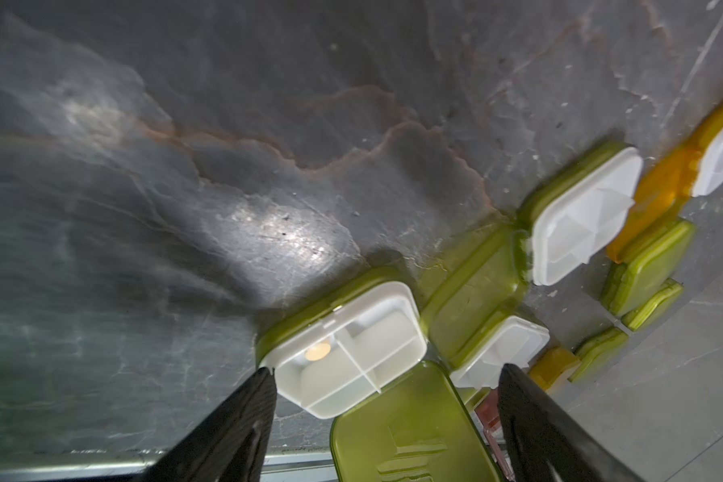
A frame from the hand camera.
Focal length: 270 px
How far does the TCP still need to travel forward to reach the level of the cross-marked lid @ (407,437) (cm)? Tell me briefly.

1.4 centimeters from the fingertips.

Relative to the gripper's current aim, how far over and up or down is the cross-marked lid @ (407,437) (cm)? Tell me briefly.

About 1.0 centimeters to the right and 5.8 centimeters down.

